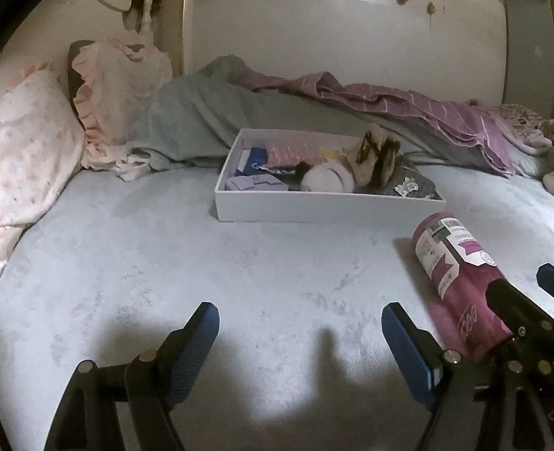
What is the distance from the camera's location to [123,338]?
0.470ft

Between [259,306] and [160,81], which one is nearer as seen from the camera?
[259,306]

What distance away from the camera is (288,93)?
0.431 m

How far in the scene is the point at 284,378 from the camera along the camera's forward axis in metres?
0.125

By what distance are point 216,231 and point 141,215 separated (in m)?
0.121

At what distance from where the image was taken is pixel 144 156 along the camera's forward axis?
15.78 inches

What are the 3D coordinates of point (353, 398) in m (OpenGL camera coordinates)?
(0.042, -0.099, -0.111)

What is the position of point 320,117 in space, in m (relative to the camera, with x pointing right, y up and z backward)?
(0.072, 0.187, -0.392)

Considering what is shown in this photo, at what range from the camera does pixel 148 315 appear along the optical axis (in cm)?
16.2

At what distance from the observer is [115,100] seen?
542mm

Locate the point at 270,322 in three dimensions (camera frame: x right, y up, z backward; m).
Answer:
(-0.005, -0.067, -0.160)

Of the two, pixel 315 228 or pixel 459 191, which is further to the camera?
pixel 459 191

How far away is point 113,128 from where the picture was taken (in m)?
0.549

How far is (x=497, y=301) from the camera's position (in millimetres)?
87

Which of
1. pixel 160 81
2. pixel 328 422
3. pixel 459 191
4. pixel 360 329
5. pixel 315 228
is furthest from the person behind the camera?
pixel 160 81

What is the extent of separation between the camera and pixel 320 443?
3.54 inches

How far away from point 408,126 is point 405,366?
1.500 ft

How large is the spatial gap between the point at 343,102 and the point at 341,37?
0.895m

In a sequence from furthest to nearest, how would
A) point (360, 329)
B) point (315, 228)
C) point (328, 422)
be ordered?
point (315, 228) → point (360, 329) → point (328, 422)

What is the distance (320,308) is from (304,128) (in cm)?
31.5

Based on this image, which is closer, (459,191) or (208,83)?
(459,191)

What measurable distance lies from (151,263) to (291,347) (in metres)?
0.151

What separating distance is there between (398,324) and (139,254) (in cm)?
23.4
